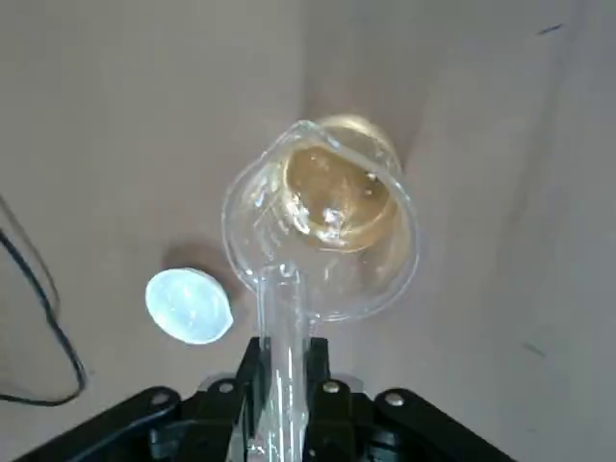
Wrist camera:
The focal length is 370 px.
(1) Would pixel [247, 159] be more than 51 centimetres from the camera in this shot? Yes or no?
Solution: no
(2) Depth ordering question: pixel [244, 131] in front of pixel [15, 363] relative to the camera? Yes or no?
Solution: yes
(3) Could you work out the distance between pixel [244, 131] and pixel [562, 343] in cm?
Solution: 25.9 centimetres
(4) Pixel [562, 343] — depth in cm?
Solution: 25.9 centimetres
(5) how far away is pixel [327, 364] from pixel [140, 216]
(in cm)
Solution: 20.5 centimetres
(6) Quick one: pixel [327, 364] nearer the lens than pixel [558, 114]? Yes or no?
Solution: yes
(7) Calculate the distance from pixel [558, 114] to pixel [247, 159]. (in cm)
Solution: 17.7 centimetres
